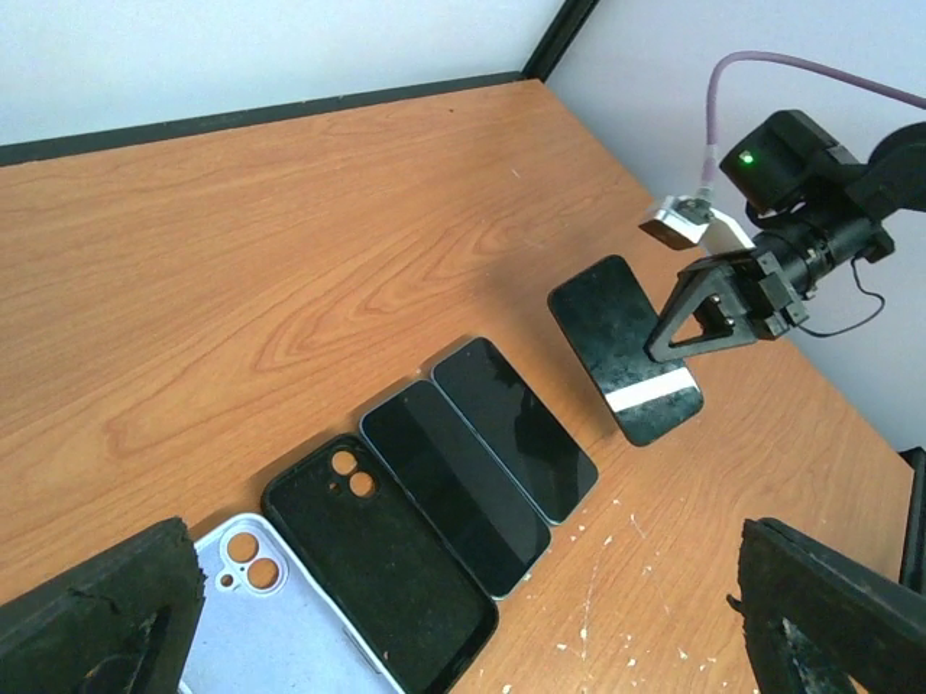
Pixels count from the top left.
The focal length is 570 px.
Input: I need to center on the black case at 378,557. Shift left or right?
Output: The lateral correction needed for the black case at 378,557 is to the left.
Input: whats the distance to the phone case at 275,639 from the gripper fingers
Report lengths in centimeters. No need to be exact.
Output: Distance from the claw tips to the phone case at 275,639 is estimated at 24 cm.
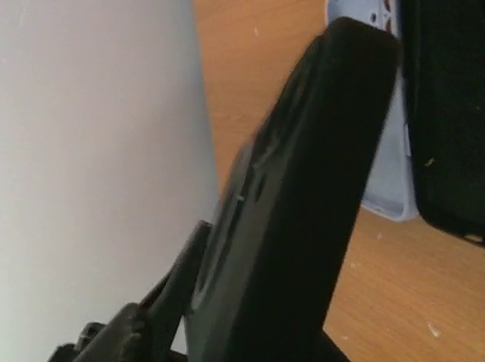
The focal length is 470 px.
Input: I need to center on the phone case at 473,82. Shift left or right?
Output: The lateral correction needed for the phone case at 473,82 is to the right.
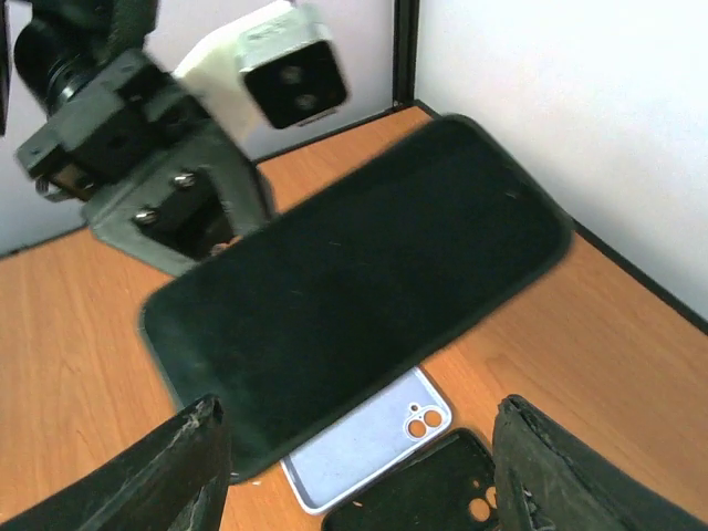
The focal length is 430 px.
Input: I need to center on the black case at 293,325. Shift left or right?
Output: The lateral correction needed for the black case at 293,325 is to the left.
